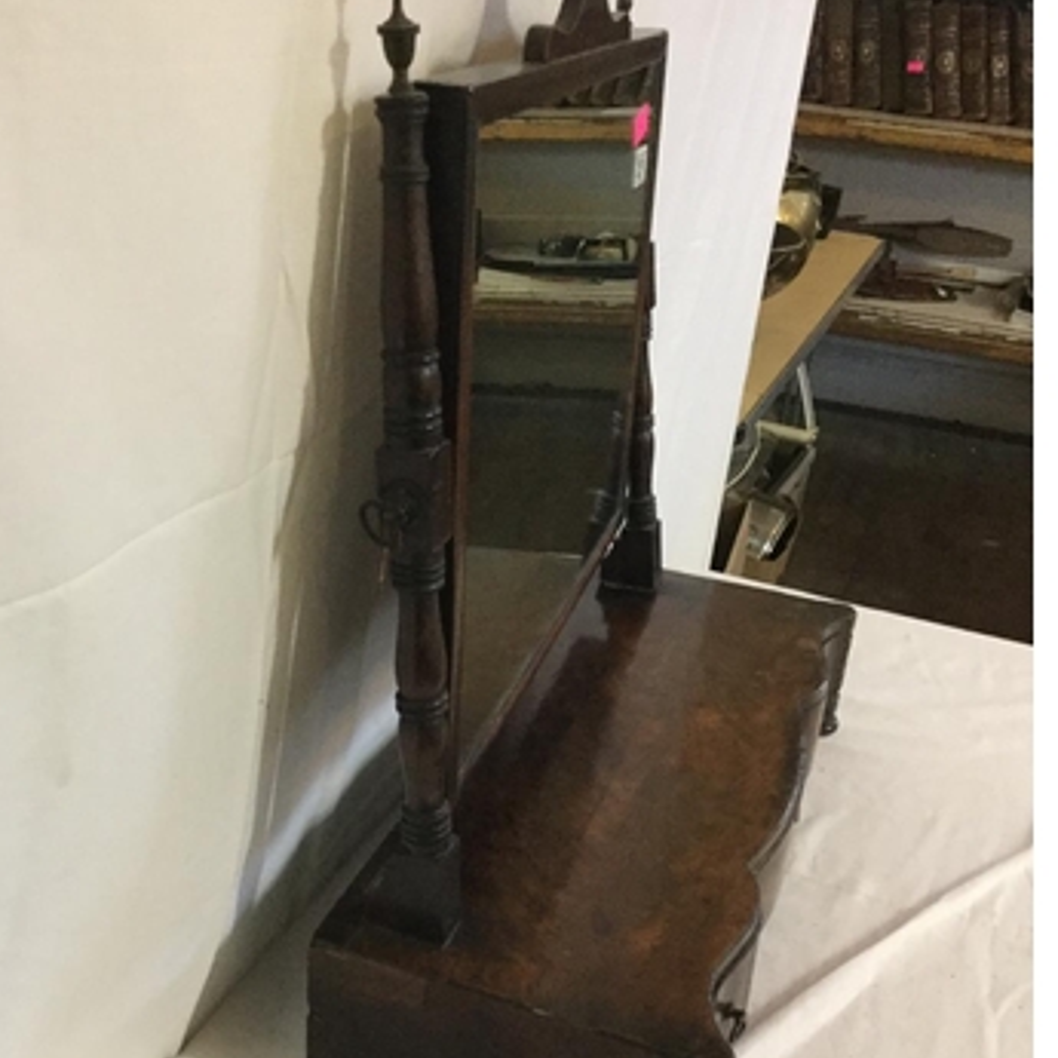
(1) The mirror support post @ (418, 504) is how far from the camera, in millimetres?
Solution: Around 987 mm.
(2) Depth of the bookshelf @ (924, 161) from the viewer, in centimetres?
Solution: Around 304.8 cm.
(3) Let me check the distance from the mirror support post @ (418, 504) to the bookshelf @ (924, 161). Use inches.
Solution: Around 89.5 in.
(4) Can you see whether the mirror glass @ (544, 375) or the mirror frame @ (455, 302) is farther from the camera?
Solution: The mirror glass.
